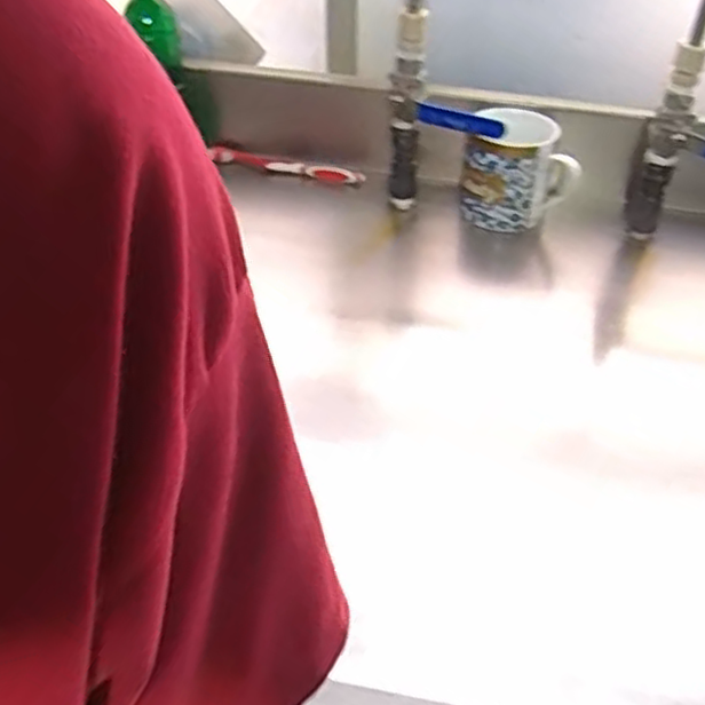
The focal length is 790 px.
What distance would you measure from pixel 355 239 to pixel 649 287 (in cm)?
29.9

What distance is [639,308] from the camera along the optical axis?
2.336 ft

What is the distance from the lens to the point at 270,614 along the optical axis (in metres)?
0.280

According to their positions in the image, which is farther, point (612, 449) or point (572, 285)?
point (572, 285)

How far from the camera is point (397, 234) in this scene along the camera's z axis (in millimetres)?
840

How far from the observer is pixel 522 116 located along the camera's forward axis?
0.780m

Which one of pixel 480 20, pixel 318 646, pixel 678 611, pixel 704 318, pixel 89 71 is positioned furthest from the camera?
pixel 480 20

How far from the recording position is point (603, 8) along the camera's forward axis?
0.776m

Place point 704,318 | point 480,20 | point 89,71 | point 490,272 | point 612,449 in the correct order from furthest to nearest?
point 480,20
point 490,272
point 704,318
point 612,449
point 89,71

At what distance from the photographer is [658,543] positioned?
22.49 inches

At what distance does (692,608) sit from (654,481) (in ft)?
0.325

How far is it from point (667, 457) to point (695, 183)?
351mm

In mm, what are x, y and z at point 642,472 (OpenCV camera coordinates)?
(224, 92, 608)

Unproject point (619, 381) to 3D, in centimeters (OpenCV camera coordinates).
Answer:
(22.9, 2.4, 67.0)

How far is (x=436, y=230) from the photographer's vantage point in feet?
2.662

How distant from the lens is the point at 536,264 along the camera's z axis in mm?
768

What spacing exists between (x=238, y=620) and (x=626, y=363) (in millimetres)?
493

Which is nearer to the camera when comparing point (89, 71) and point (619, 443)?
point (89, 71)

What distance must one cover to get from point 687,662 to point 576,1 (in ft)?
2.048

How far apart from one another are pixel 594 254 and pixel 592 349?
4.67 inches

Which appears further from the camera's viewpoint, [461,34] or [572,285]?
[461,34]

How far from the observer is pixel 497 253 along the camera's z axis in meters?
0.785

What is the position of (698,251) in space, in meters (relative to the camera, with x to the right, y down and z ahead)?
(0.349, -0.102, 0.780)
